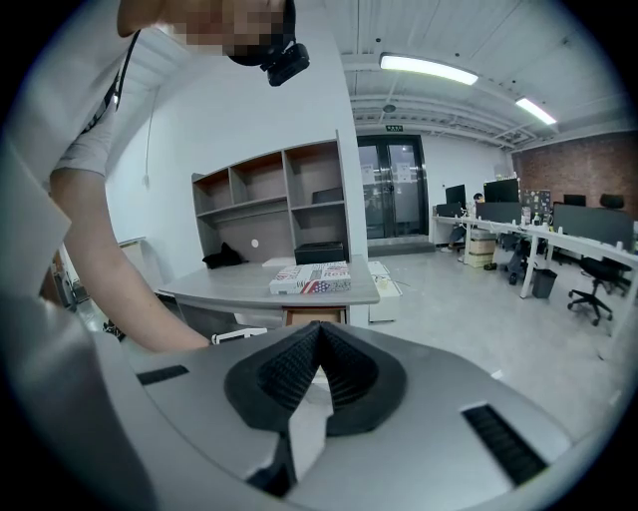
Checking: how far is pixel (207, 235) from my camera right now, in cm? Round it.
84 cm
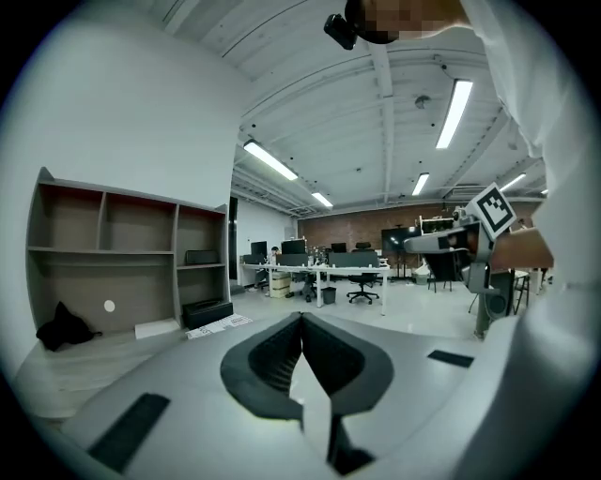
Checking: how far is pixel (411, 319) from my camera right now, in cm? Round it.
162 cm
